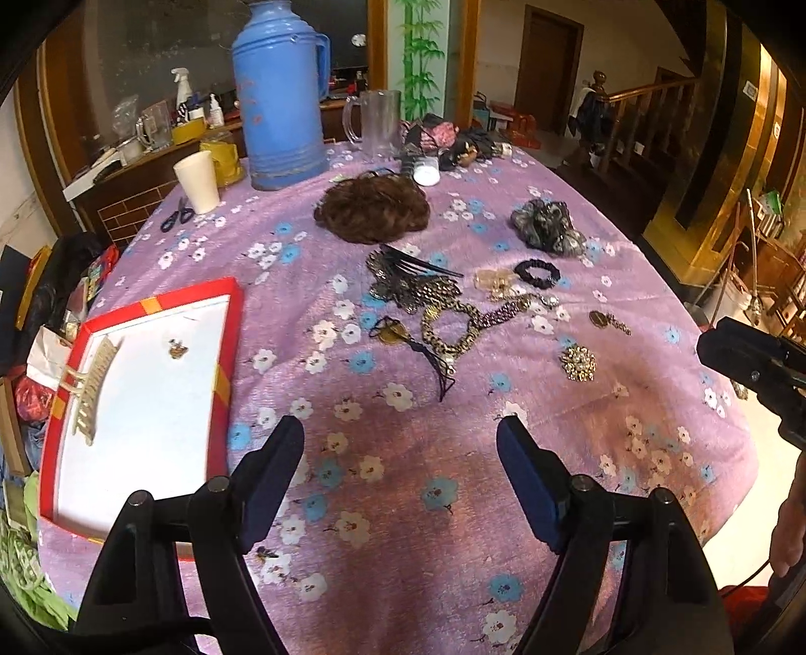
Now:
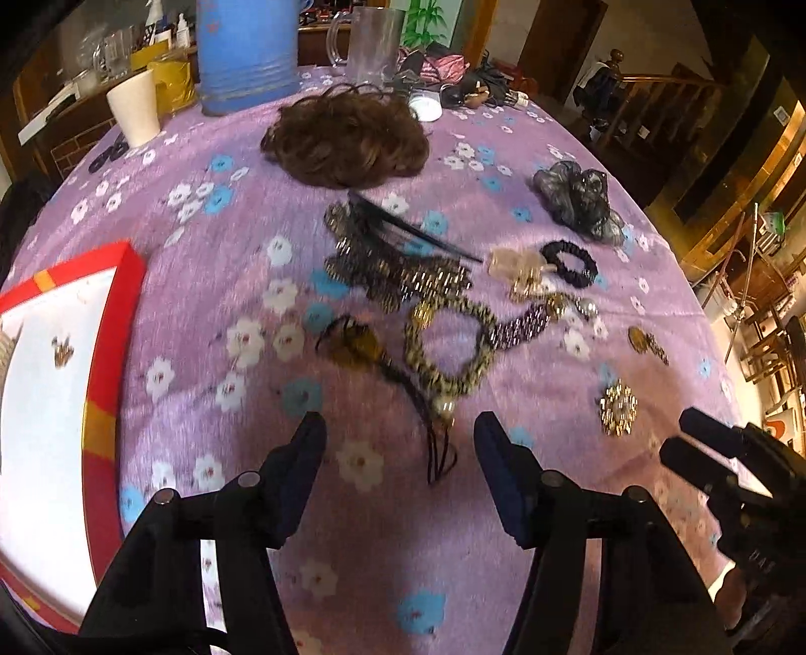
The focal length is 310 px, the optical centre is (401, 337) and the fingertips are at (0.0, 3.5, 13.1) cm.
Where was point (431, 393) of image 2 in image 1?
[440, 354]
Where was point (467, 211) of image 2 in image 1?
[460, 249]
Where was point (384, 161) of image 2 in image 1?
[400, 223]
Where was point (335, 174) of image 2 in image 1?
[369, 234]
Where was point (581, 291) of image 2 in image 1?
[545, 291]
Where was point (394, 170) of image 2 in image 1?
[408, 227]
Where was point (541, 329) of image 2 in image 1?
[512, 316]
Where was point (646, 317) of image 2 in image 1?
[607, 303]
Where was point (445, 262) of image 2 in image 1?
[440, 279]
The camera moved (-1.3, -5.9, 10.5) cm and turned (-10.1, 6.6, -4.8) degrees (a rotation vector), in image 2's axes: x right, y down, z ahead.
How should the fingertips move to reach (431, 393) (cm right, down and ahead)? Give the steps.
In image 1: (440, 354)
Lens distortion: small
Without the rotation = (440, 354) rotated by (10.1, -6.6, 4.8) degrees = (405, 301)
Shift in y = 301 - 393 = -92 px
Pixels from centre = 301 - 337 = -36 px
Depth = (focal length * move down - pixels from centre * move ahead) / shift = (310 * (-5.9) - (-36) * 10.5) / (-92) = (-1829 - (-378)) / (-92) = -1451 / (-92) = 15.8 cm
Right of the camera = (x - centre x) * depth / focal length = (431 - 401) * 15.8 / 310 = 1.5 cm
Down from the camera = (y - centre y) * depth / focal length = (393 - 337) * 15.8 / 310 = 2.9 cm
From the fingertips = (right, down, depth) - fingertips = (1.5, 2.9, 15.8) - (0.0, 3.5, 13.1) = (1.5, -0.6, 2.7) cm
Between the fingers? no
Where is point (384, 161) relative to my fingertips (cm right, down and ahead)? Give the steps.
In image 1: (400, 223)
Lens distortion: too large to triangulate
Depth ≈ 21.1 cm
Right of the camera ≈ -1.3 cm
Down from the camera ≈ -13.5 cm
From the fingertips = (right, down, depth) - fingertips = (-1.3, -13.5, 21.1) - (0.0, 3.5, 13.1) = (-1.3, -17.0, 8.0) cm
Between the fingers? no
